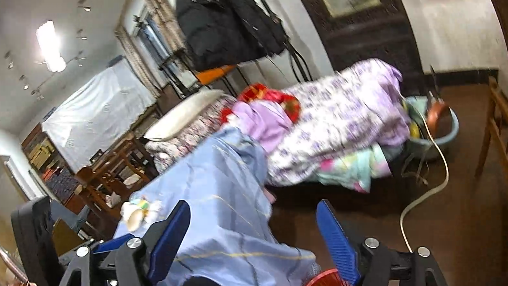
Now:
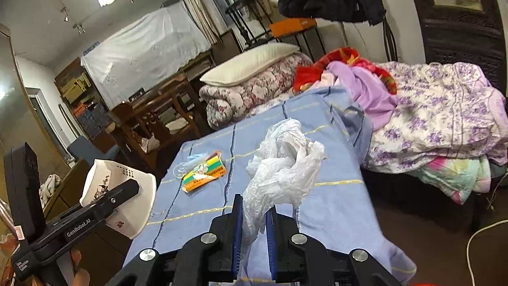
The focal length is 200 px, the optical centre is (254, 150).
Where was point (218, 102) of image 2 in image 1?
[160, 155]
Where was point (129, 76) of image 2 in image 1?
[87, 139]
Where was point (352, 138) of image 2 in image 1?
[253, 165]
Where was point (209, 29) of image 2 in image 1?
[151, 84]
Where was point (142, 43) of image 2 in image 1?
[94, 105]
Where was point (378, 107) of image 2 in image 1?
[271, 133]
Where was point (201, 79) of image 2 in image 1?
[145, 136]
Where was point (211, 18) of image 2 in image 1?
[151, 73]
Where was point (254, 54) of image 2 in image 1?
[184, 107]
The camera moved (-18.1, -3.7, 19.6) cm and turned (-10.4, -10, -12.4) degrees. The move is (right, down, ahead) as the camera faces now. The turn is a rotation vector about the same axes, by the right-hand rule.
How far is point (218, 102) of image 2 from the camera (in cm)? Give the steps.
Match in image 1: (160, 155)
Lens distortion: too large to triangulate
Depth by eye ≈ 120.5 cm
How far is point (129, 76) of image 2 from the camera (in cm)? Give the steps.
Match in image 1: (87, 139)
Lens distortion: too large to triangulate
Depth by eye ≈ 249.4 cm
